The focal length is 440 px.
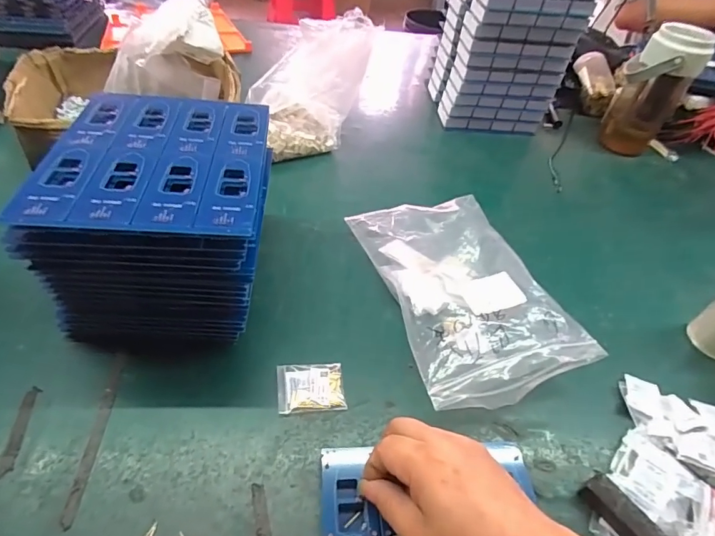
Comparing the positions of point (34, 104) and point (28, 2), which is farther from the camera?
point (28, 2)

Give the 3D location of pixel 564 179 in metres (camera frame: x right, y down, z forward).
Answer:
(0.311, -0.133, 0.678)

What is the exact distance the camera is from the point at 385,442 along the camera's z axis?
0.308m

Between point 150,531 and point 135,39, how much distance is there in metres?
0.507

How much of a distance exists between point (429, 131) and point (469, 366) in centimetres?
49.6

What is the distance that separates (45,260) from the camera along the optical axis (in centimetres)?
31.3

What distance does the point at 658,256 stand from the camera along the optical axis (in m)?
0.577

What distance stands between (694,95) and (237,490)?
34.91 inches

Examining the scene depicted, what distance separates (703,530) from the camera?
0.346 metres

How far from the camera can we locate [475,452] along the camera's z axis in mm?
298

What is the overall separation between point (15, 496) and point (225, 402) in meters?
0.159

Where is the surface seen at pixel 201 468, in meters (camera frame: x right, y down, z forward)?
(-0.122, 0.157, 0.339)

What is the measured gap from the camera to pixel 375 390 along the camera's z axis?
0.401 metres

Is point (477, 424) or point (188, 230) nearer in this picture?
point (188, 230)

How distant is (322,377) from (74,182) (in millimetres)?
253

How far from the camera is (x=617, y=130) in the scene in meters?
0.756

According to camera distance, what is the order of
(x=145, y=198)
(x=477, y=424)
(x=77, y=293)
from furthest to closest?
(x=477, y=424), (x=77, y=293), (x=145, y=198)

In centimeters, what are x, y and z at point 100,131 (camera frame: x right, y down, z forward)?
(-21.2, -11.3, 35.3)

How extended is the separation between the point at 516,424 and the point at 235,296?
27.1 cm

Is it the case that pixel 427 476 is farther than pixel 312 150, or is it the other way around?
pixel 312 150

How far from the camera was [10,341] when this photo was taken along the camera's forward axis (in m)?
0.388

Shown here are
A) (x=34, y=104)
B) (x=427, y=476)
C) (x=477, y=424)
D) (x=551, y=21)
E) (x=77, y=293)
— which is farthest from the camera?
(x=551, y=21)

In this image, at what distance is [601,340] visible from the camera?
47.5cm
